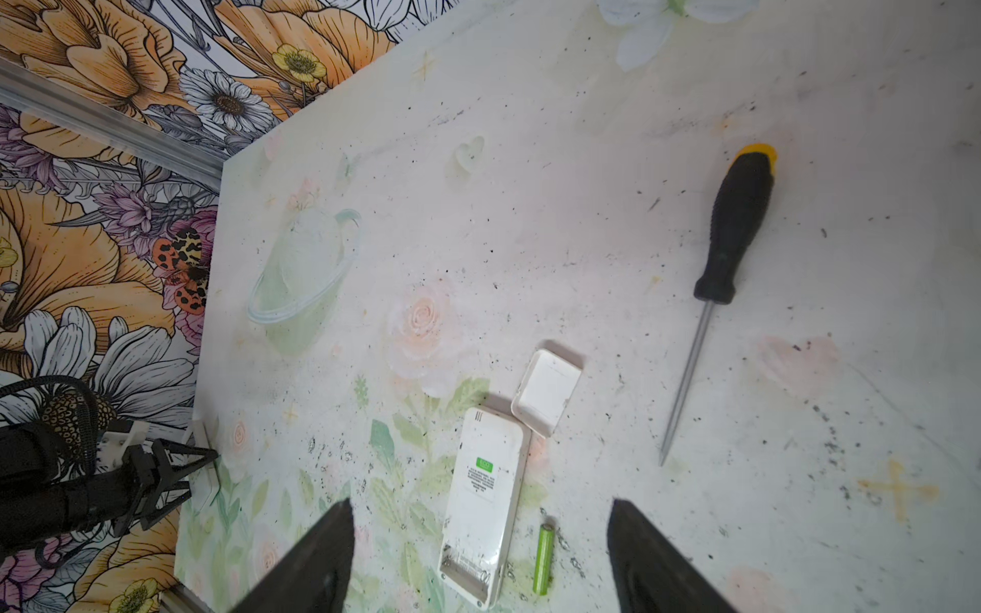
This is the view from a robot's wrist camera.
Would you mind estimating how wide the loose white cover is, in cm? No need to be exact.

4

Which has the lower depth value, the screwdriver or the lime battery?

screwdriver

At what distance from the camera does the remote control appear, in cm? No need to be exact.

26

What would a ruler say the loose white cover is, lengthwise, in cm? No need to be exact.

6

